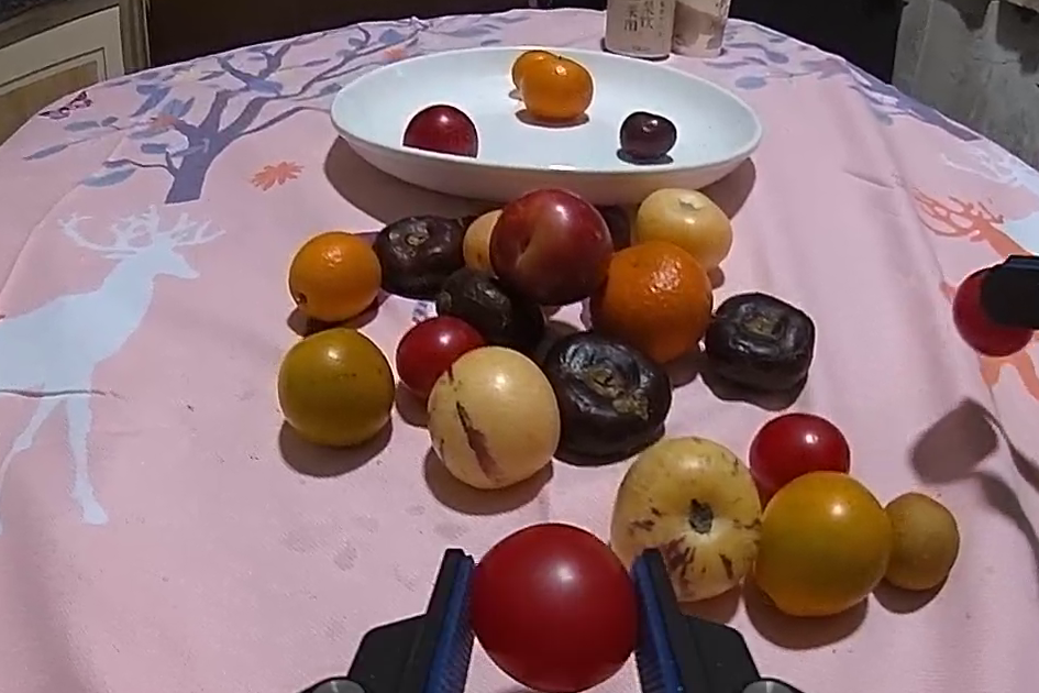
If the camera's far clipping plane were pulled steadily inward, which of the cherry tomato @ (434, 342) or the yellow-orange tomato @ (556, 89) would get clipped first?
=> The yellow-orange tomato.
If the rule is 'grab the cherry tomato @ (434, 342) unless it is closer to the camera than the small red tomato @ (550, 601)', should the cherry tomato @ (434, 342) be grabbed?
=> Yes.
